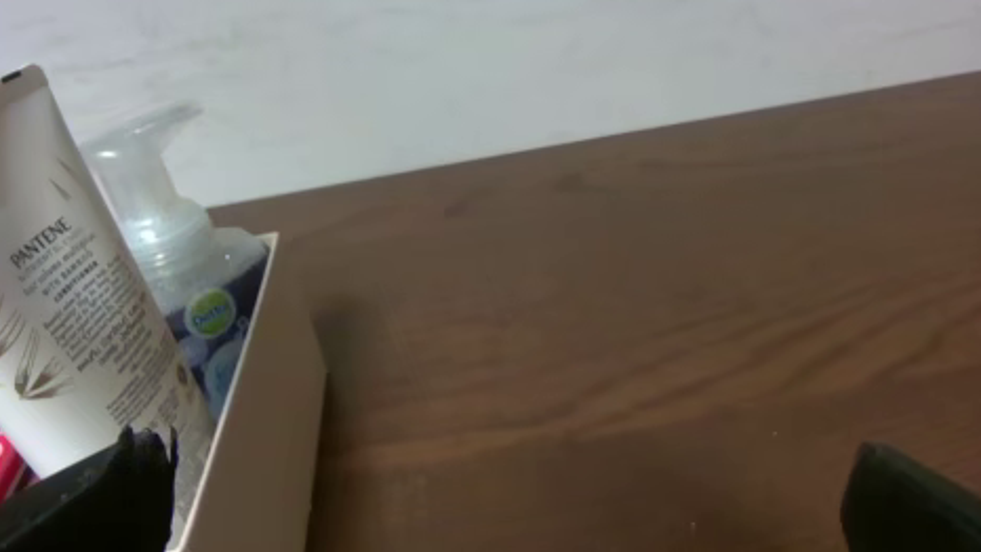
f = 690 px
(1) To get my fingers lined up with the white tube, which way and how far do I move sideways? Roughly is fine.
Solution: Left: 13 centimetres
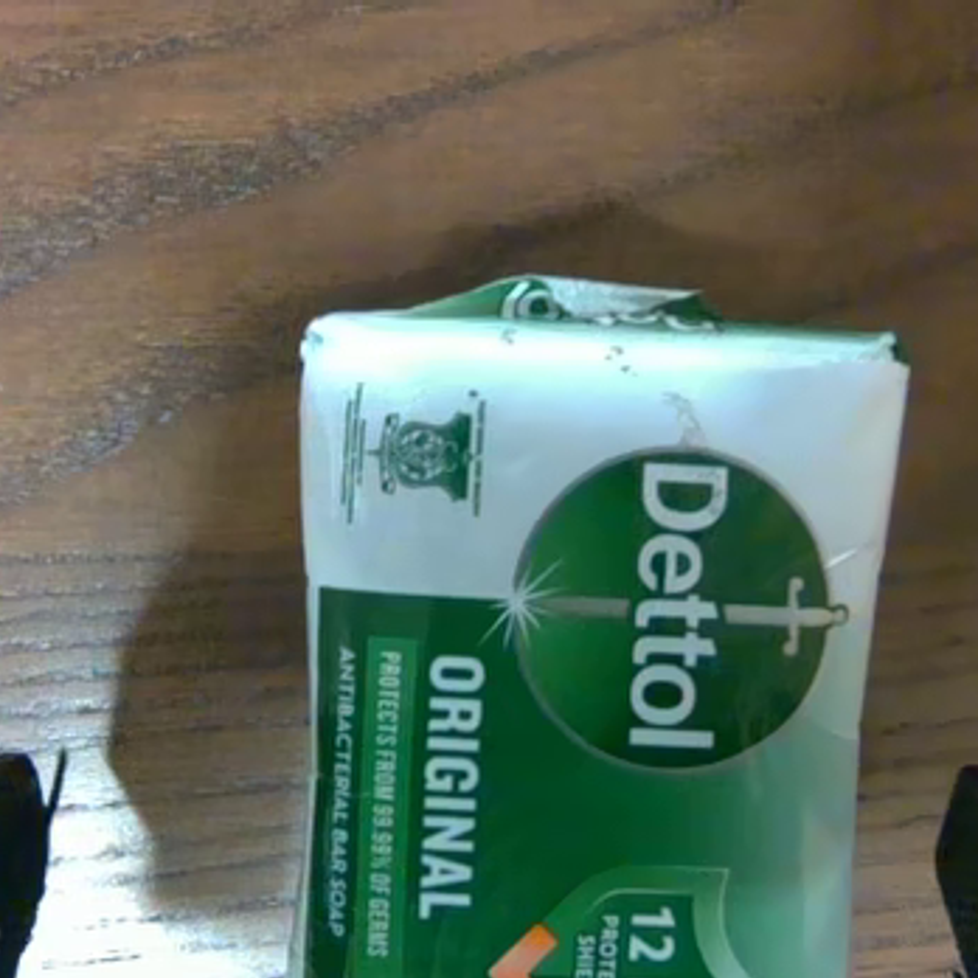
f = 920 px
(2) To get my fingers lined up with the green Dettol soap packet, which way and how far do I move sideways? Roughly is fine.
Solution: Right: 1 centimetre
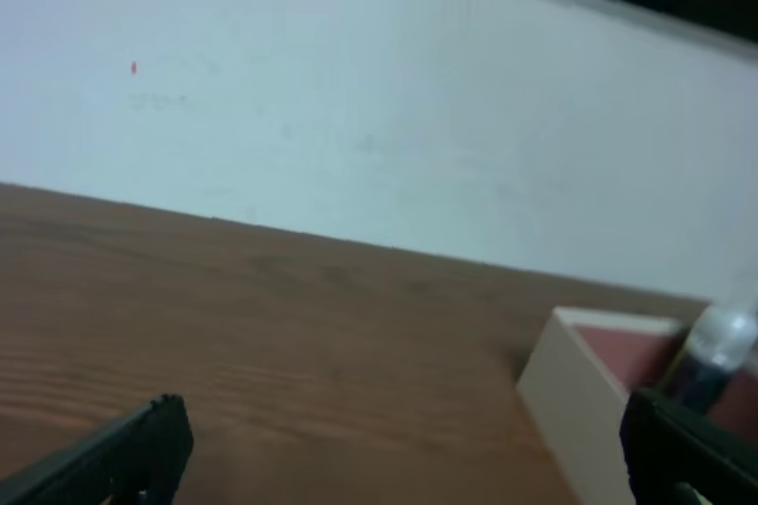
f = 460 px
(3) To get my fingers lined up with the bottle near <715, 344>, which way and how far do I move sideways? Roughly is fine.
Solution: Right: 27 centimetres
